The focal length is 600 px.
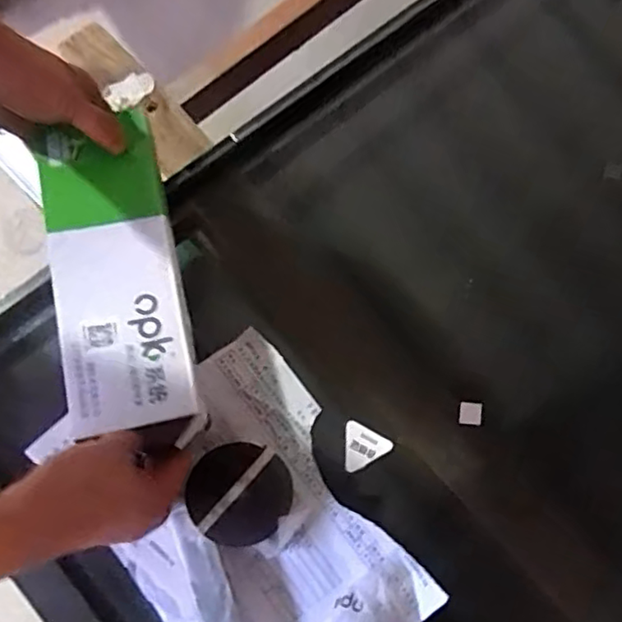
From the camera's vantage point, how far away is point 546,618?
0.69m

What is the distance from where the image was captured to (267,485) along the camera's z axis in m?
0.49

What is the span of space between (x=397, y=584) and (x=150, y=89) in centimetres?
56.2

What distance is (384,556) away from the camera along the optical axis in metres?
0.49

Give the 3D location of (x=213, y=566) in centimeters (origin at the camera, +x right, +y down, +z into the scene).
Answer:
(-7.8, 20.9, 48.3)

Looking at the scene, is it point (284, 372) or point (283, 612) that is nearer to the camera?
point (283, 612)

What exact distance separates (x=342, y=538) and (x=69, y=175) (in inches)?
15.17

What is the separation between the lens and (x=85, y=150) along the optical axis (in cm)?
55.9

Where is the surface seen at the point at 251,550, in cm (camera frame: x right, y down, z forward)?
(-5.0, 20.6, 50.4)

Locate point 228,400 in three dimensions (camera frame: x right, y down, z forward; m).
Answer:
(-0.073, 0.084, 0.555)

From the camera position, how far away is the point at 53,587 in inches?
19.86

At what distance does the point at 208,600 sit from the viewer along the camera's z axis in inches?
18.55

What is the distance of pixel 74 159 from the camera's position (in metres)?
0.56

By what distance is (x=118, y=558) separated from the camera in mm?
518

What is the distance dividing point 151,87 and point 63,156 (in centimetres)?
18.0

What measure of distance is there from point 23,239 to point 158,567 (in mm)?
722

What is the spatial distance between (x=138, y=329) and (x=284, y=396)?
0.14m

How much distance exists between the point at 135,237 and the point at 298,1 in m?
0.85

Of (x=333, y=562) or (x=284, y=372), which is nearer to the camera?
(x=333, y=562)

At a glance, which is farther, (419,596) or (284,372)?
(284,372)

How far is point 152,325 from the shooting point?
49.5 cm
